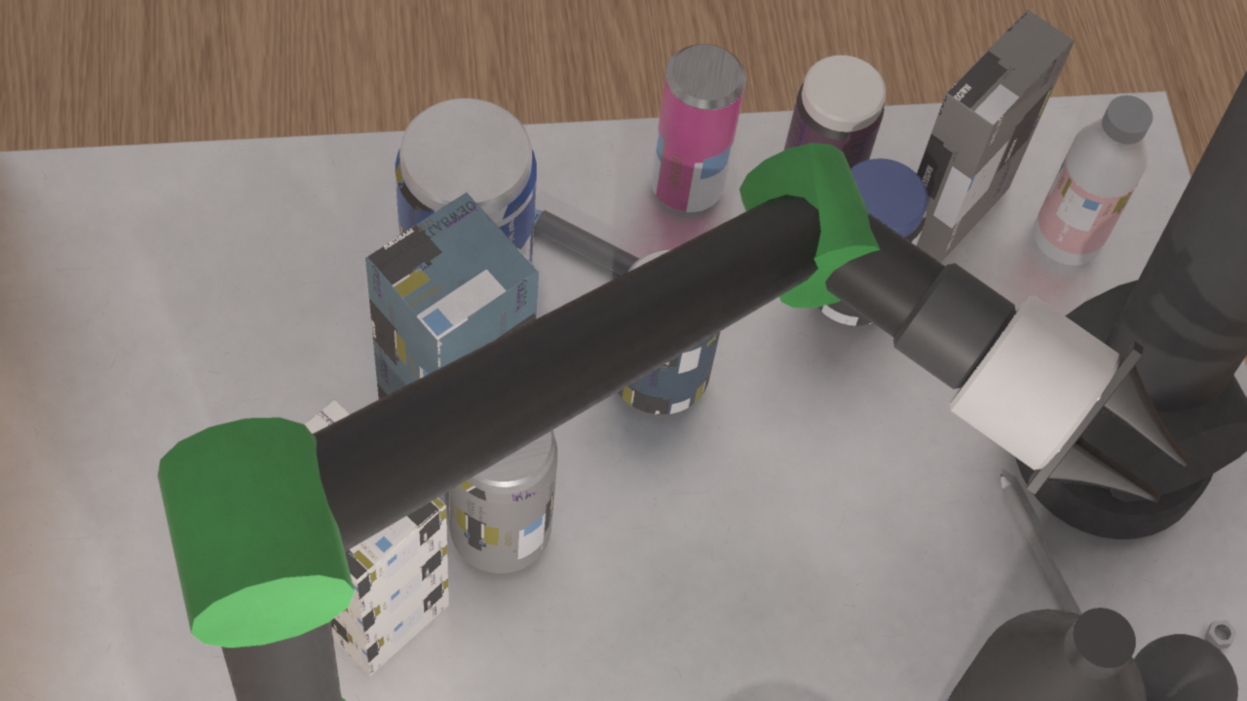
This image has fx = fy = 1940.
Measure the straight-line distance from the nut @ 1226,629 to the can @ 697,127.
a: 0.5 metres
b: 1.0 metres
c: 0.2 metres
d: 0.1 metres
a
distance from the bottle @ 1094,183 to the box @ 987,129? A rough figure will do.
0.1 metres
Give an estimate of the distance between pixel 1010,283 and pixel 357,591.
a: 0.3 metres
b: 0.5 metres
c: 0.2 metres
b
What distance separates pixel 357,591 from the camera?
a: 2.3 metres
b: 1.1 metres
b
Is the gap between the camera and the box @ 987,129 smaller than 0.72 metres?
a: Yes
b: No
b
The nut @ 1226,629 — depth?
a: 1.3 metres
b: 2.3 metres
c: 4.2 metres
a
